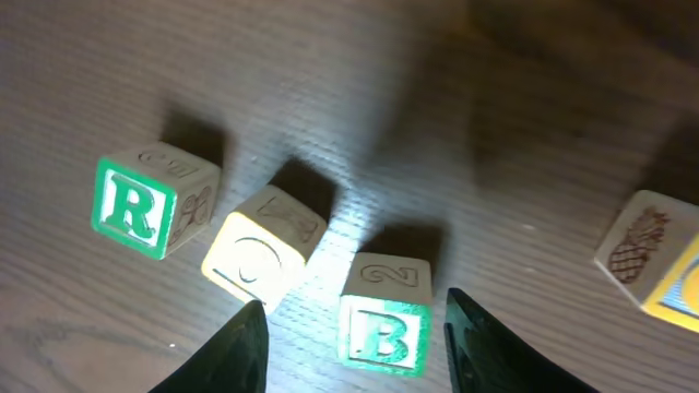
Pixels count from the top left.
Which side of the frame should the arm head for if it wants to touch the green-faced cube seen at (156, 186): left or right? Left.
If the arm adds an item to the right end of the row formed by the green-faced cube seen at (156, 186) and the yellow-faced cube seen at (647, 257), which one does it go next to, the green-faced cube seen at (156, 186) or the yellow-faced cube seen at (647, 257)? The yellow-faced cube.
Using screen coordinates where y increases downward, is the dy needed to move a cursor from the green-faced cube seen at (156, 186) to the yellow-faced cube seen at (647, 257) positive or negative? Positive.
